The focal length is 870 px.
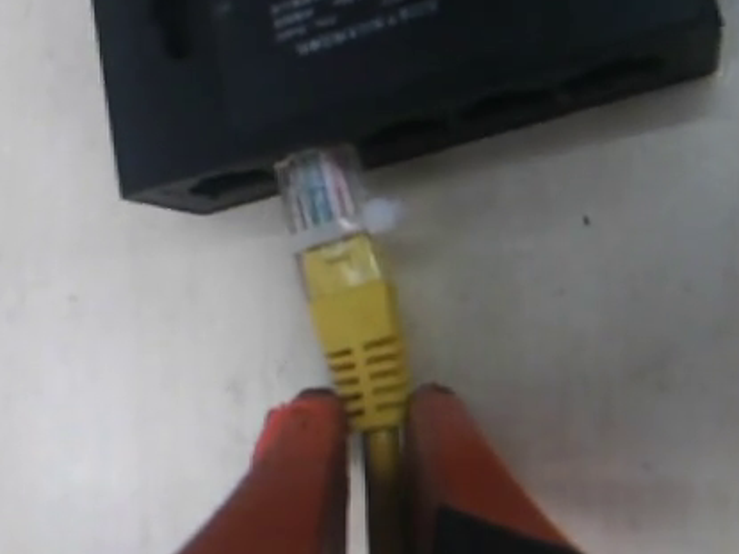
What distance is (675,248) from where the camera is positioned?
0.389ft

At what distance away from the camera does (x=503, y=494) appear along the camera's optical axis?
8.9cm

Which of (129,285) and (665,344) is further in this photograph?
(129,285)

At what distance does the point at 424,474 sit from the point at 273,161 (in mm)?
46

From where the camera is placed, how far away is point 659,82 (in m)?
0.117

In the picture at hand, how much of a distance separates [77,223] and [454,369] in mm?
71

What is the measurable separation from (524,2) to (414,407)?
5.0 centimetres

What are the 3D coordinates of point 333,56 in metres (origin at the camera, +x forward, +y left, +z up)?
(0.109, 0.005, 0.028)

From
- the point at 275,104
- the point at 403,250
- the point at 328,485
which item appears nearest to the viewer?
the point at 328,485

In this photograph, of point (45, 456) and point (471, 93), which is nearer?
point (471, 93)

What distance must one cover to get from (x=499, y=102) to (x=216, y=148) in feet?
0.122

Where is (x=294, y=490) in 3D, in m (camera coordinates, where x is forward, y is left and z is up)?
(0.089, 0.007, -0.021)

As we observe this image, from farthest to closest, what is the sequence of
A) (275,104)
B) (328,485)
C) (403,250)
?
(403,250) > (275,104) > (328,485)

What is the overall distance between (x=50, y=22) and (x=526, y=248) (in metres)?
0.096

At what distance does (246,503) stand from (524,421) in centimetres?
5.0

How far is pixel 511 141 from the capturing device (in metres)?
0.127

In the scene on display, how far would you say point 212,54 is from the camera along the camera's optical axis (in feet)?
0.378

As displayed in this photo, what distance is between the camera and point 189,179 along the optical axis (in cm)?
11.7

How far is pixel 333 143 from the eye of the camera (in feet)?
0.366

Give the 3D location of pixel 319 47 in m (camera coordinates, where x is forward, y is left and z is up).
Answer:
(0.110, 0.006, 0.029)

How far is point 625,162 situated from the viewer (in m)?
0.121

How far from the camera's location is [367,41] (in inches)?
4.26

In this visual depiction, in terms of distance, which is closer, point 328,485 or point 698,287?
point 328,485
